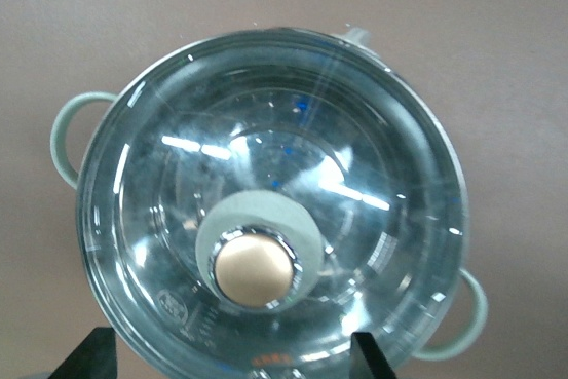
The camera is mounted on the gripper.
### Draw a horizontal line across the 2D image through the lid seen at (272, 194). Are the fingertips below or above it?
below

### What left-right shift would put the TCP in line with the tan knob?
right: 0.8 centimetres

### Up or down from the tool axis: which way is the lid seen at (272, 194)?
up

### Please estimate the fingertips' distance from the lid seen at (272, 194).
about 7.9 centimetres

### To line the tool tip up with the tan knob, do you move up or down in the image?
up

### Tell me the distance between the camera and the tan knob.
about 18.3 centimetres

